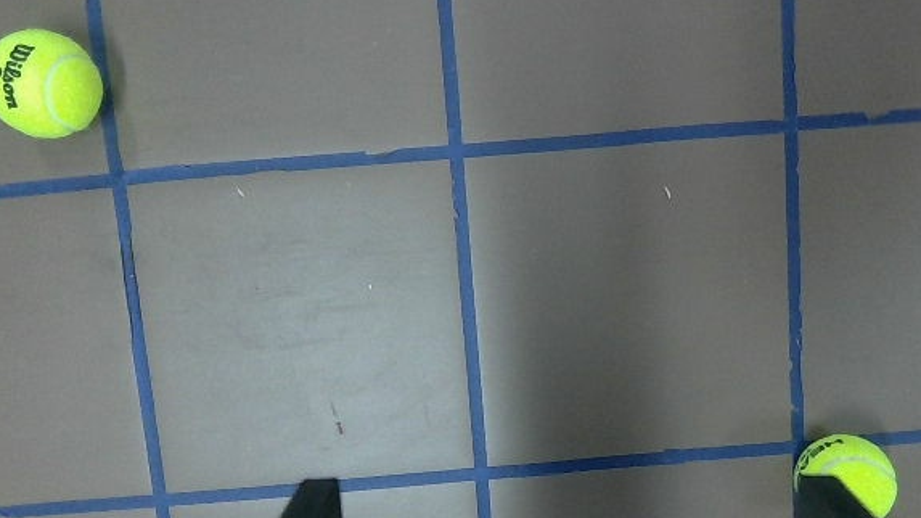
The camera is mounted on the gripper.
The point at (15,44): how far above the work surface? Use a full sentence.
Relative to the work surface, the height of the point at (15,44) is 2.1 inches.
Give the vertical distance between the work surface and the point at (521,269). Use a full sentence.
Measured up from the work surface, the point at (521,269) is at 0.0 inches.
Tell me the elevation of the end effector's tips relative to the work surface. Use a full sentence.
To bring its tips level with the work surface, the hand must descend 15.3 inches.
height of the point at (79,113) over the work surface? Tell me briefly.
The point at (79,113) is 1.4 inches above the work surface.
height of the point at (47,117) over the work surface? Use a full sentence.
Measured up from the work surface, the point at (47,117) is at 2.0 inches.
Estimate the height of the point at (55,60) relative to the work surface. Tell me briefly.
The point at (55,60) is 2.0 inches above the work surface.
